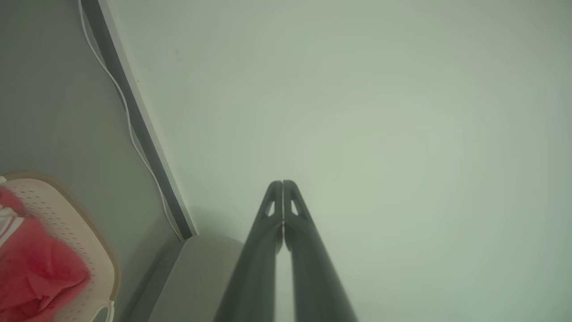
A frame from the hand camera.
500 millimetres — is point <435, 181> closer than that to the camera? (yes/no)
no
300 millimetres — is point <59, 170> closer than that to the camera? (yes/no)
no
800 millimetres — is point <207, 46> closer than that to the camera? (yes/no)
yes
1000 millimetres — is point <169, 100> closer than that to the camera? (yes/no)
yes
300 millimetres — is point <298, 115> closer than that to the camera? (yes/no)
no
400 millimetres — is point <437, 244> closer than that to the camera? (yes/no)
no
